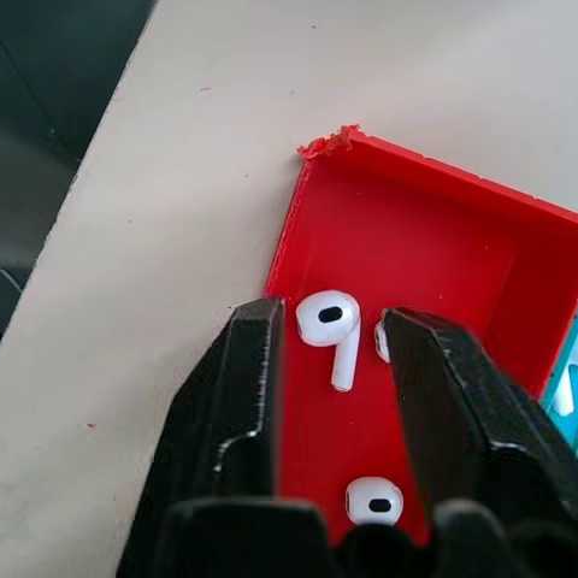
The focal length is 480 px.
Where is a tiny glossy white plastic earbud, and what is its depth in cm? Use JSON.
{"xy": [373, 499], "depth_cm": 14.0}
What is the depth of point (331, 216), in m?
0.134
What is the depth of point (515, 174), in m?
0.140
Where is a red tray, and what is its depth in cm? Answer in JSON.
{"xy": [393, 228], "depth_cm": 13.7}
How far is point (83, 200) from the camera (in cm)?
12.9
